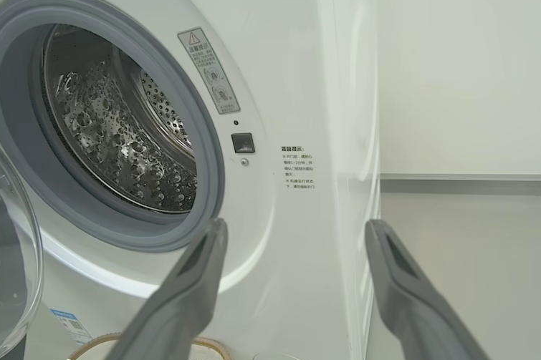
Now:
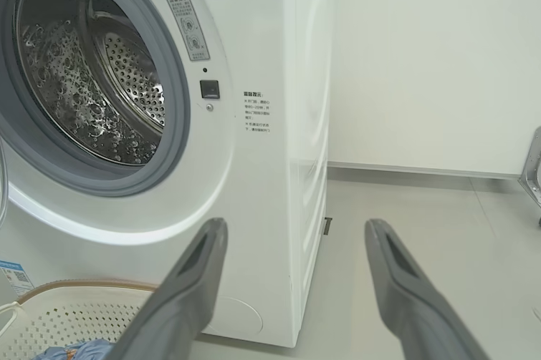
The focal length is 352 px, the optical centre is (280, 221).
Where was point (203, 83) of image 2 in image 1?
[235, 136]
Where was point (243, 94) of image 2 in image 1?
[281, 149]
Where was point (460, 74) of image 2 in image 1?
[530, 66]
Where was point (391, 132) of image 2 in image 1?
[450, 137]
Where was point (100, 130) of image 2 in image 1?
[142, 169]
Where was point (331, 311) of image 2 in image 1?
[393, 353]
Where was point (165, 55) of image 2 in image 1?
[190, 109]
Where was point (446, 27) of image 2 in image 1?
[511, 15]
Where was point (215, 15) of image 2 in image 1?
[242, 64]
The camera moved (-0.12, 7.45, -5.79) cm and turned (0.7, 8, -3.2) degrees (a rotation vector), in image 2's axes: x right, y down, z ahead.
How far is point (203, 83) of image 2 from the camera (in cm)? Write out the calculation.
Same point in image 1: (235, 136)
Lens distortion: small
Without the rotation = (235, 136) rotated by (-0.7, -8, 3.2) degrees = (189, 134)
Disparity in y = 134 − 83 = 51 px
Pixels from centre = 134 − 221 = -87 px
Depth = (focal length × move down − pixels from centre × move ahead) ÷ disparity = (352 × 7.45 − (-87) × (-5.79)) ÷ 51 = (2622.4 − 503.73) ÷ 51 = 2118.67 ÷ 51 = 41.5 cm
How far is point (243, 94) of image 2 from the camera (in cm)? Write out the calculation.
Same point in image 1: (281, 149)
Lens distortion: small
Without the rotation = (281, 149) rotated by (-0.7, -8, 3.2) degrees = (236, 152)
Disparity in y = 152 − 94 = 58 px
Pixels from centre = 152 − 221 = -69 px
Depth = (focal length × move down − pixels from centre × move ahead) ÷ disparity = (352 × 7.45 − (-69) × (-5.79)) ÷ 58 = (2622.4 − 399.51) ÷ 58 = 2222.89 ÷ 58 = 38.3 cm
